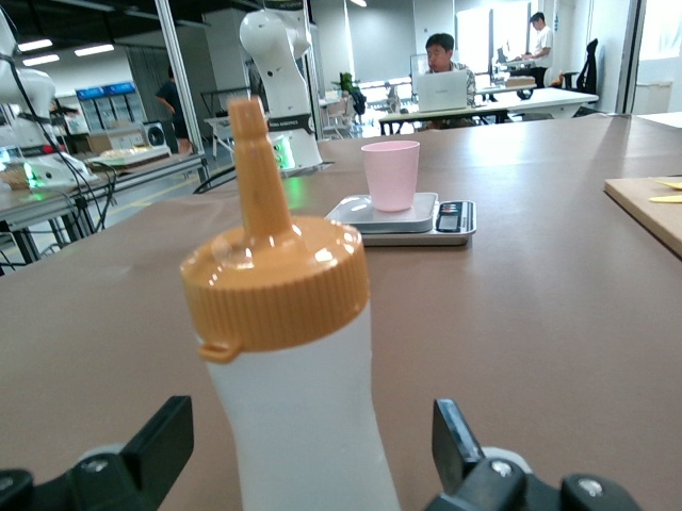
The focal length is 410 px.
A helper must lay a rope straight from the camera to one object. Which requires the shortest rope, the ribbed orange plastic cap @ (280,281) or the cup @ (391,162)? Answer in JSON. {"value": "the ribbed orange plastic cap"}
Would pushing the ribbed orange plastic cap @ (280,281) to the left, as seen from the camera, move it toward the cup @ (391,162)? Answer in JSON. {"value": "no"}
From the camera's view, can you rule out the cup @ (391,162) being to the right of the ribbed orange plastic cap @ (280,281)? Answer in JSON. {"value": "no"}
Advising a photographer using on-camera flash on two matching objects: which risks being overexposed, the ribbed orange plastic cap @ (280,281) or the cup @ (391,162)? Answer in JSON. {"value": "the ribbed orange plastic cap"}
